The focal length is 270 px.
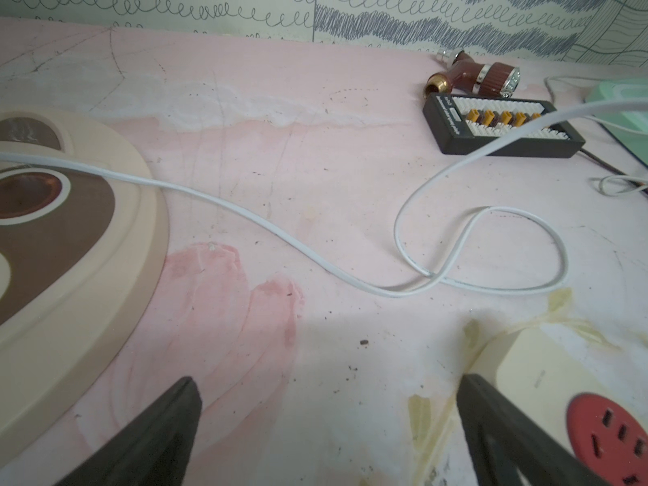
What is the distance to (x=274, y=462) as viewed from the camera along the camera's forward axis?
0.122m

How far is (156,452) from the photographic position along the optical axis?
0.076 m

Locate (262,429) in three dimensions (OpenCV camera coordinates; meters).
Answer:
(-0.028, 0.080, 0.128)

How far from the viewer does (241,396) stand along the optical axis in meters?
0.134

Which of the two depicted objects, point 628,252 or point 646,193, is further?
point 646,193

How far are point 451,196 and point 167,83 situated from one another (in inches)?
10.95

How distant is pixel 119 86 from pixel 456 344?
0.335 m

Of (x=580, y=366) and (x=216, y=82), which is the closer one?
(x=580, y=366)

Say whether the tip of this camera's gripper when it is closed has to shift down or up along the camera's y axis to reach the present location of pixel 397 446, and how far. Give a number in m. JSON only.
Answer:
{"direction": "down", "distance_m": 0.041}

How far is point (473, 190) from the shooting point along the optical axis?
0.749ft

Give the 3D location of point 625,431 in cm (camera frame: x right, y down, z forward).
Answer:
(13.0, 7.6, 11.5)

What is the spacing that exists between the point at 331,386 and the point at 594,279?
204mm

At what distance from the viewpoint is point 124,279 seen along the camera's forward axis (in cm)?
13.7

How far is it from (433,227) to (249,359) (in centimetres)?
15.1

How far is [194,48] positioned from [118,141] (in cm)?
17.7

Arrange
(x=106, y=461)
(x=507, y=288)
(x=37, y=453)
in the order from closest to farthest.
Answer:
(x=106, y=461) < (x=37, y=453) < (x=507, y=288)

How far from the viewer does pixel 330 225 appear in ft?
0.633

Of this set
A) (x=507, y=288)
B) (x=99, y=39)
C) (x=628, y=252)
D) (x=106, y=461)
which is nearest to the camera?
(x=106, y=461)

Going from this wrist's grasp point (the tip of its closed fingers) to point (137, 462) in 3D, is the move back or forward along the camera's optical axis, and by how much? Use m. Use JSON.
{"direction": "back", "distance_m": 0.028}

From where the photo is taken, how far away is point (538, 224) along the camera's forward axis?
217mm

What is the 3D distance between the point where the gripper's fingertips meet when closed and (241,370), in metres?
0.063

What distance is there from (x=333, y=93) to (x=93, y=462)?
0.299 meters

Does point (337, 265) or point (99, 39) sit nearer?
point (337, 265)

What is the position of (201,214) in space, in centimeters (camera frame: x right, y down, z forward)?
(-8.3, -1.9, 18.6)

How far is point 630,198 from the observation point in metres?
0.247

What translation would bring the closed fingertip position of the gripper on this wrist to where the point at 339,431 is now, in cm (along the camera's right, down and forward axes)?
(0.5, 3.5, 3.5)

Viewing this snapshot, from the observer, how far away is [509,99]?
281 mm
